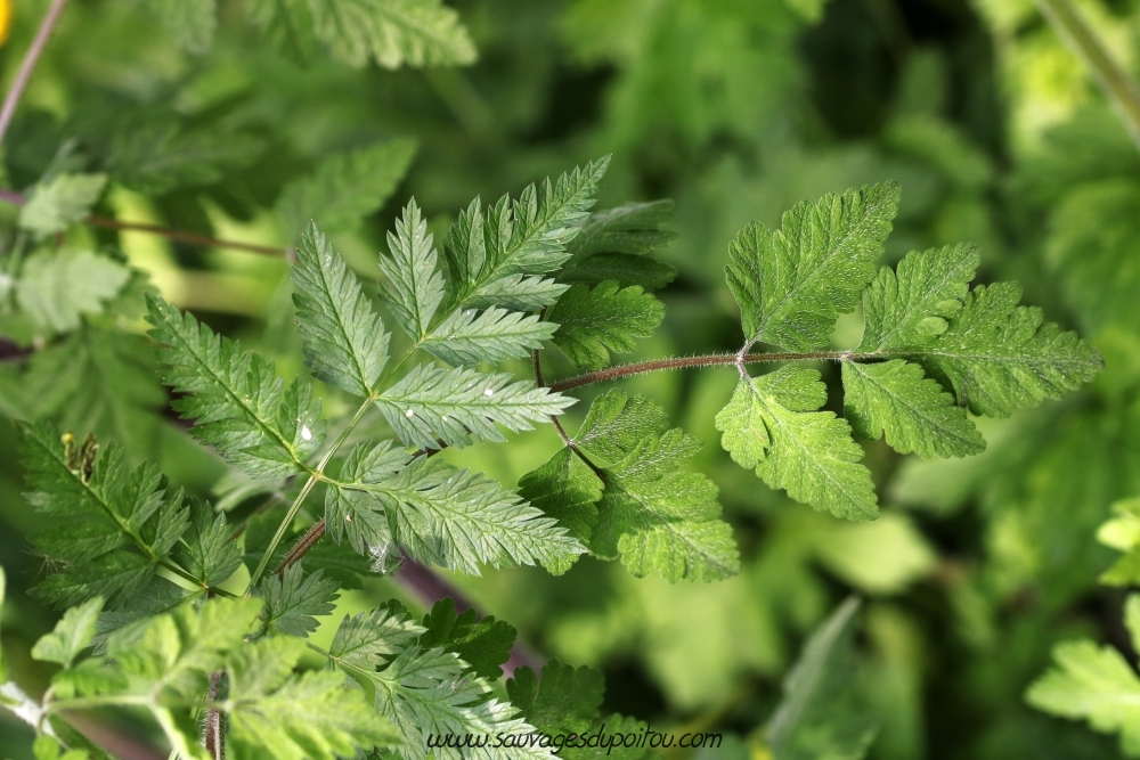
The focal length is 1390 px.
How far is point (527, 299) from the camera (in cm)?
20.8
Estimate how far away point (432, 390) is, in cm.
20.8
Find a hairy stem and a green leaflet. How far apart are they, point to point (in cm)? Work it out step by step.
Hairy stem: at (706, 362), depth ≈ 21.1 cm
Green leaflet: at (465, 519), depth ≈ 20.3 cm
Gap across the image ≈ 4.2 cm
Depth gap = 21.1 - 20.3 = 0.8 cm
Total distance = sqrt(gap across the image^2 + depth gap^2) = sqrt(4.2^2 + 0.8^2) = 4.3 cm
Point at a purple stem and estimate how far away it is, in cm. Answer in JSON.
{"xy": [444, 590], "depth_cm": 27.3}
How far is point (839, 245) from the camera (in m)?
0.211
